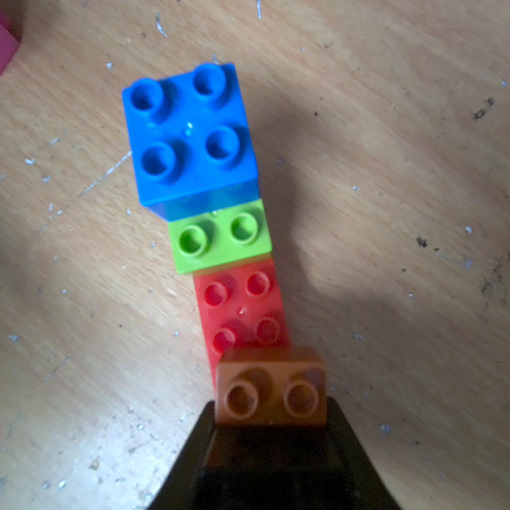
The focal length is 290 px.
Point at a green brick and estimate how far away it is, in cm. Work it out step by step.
Position in the image: (223, 236)
Opposite edges: (172, 249), (267, 225)
Apparent size = √((267 − 172)² + (249 − 225)²) = 98 px
Actual size ≈ 3.0 cm
Depth = focal length × actual size ÷ apparent size = 290 × 3.0 ÷ 98 = 8.9 cm
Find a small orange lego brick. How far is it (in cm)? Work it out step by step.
Position in the image: (271, 381)
Opposite edges: (216, 386), (325, 386)
Apparent size = 325 − 216 = 109 px
Actual size ≈ 2.9 cm
Depth = focal length × actual size ÷ apparent size = 290 × 2.9 ÷ 109 = 7.7 cm
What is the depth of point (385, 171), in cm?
13.4
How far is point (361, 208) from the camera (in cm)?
13.2
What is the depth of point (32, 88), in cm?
14.0
